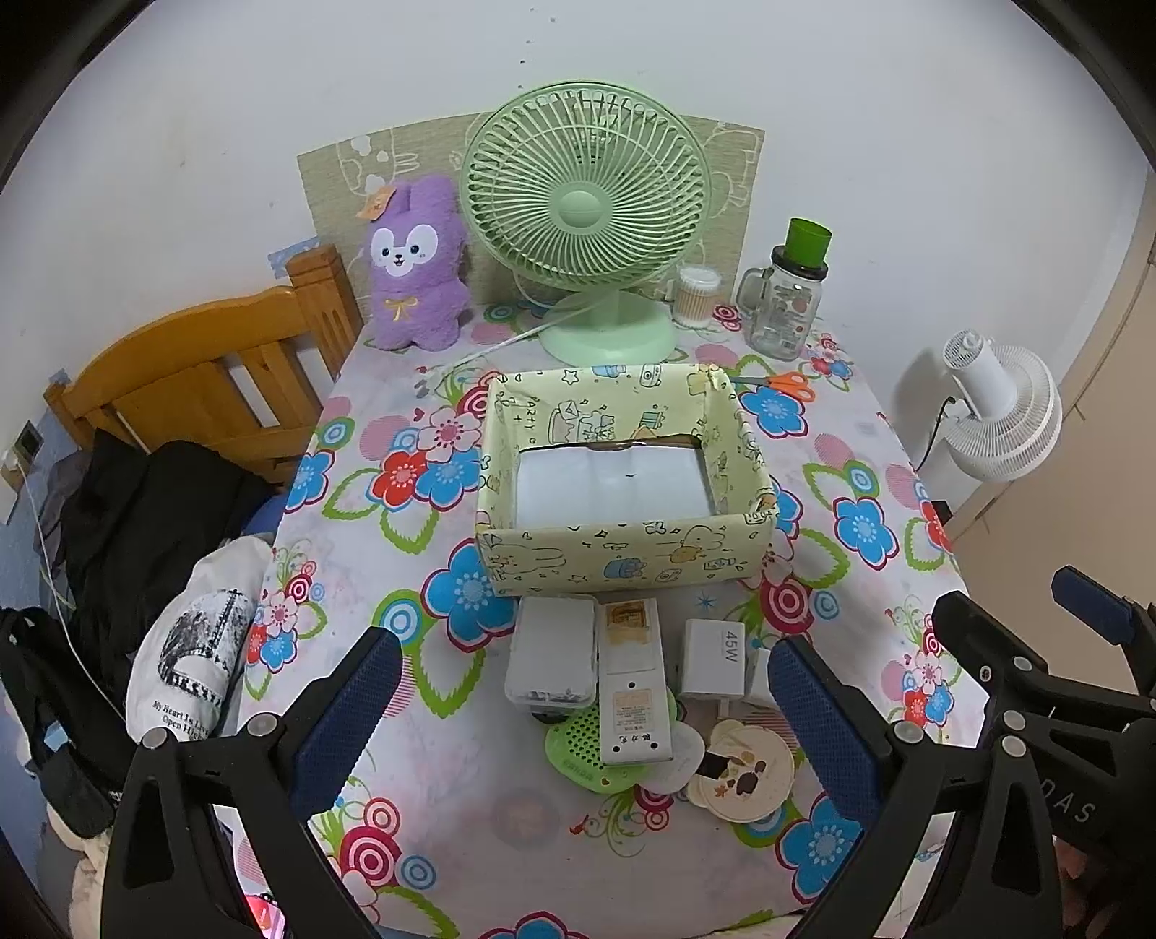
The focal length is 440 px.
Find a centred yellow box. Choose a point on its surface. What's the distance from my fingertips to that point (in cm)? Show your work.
Where the fingertips would meet: pixel (582, 619), depth ≈ 13.1 cm
Centred yellow box: pixel (600, 405), depth ≈ 37.2 cm
Ahead = object depth - fingertip depth = 37.2 - 13.1 = 24.1 cm
Right of the fingertips ≈ 1.5 cm
Down from the fingertips ≈ -11.9 cm
Distance = √(ahead² + right² + down²) = √(24.1² + 1.5² + (-11.9)²) = 26.9 cm
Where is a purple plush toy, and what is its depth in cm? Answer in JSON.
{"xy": [415, 243], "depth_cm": 42.9}
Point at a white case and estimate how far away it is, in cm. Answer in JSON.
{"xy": [632, 676], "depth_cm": 27.3}
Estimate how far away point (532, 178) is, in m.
0.285
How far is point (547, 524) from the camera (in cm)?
37.4
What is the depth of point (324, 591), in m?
0.340
